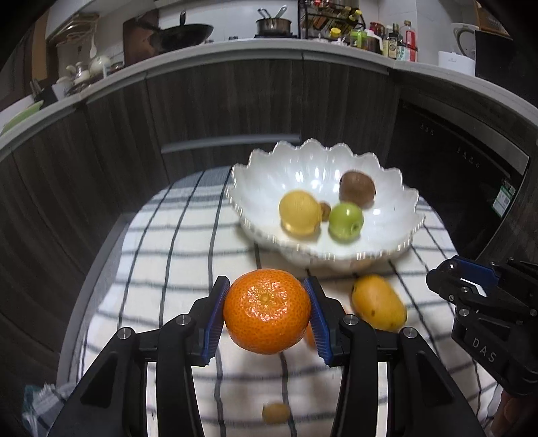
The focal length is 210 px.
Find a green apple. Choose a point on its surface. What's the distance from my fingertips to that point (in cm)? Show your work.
Where the fingertips would meet: at (266, 282), depth ≈ 13.1 cm
Green apple: at (346, 220), depth ≈ 24.8 cm
Forward = object depth − fingertip depth = 24.8 − 13.1 = 11.7 cm
Right of the fingertips ≈ 10.1 cm
Down from the fingertips ≈ -4.5 cm
Straight-line distance = √(forward² + right² + down²) = √(11.7² + 10.1² + (-4.5)²) = 16.1 cm
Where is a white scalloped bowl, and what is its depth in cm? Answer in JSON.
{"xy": [311, 167], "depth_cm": 36.7}
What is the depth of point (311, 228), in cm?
25.6
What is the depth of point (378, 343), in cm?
6.3
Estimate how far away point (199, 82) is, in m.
0.571
